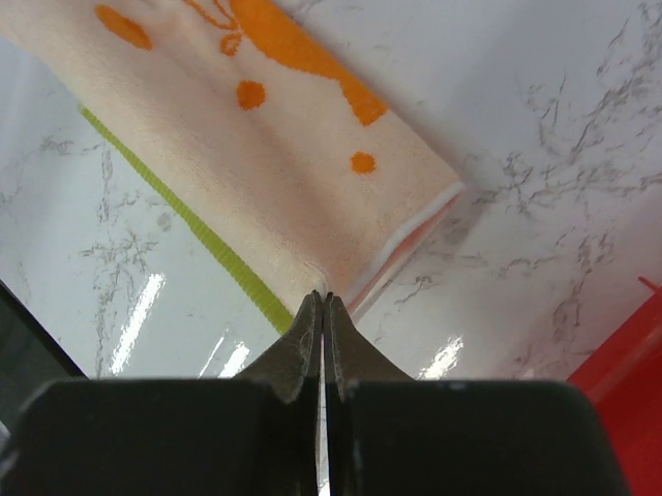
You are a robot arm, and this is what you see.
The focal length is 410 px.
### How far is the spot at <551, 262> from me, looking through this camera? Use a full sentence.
The picture puts the spot at <551, 262> at a depth of 7.5 in.

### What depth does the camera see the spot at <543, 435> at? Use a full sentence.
The spot at <543, 435> sits 1.2 in from the camera.

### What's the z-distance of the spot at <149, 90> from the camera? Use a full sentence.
Looking through the camera, the spot at <149, 90> is about 7.2 in away.

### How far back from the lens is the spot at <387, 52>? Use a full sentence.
As far as I can tell, the spot at <387, 52> is 8.1 in from the camera.

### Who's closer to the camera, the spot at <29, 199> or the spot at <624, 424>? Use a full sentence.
Of the spot at <29, 199> and the spot at <624, 424>, nearest the camera position is the spot at <624, 424>.

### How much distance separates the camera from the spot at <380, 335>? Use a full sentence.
The camera is separated from the spot at <380, 335> by 9.0 in.

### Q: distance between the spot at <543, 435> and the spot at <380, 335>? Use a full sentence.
The 3D distance between the spot at <543, 435> and the spot at <380, 335> comes to 7.9 in.

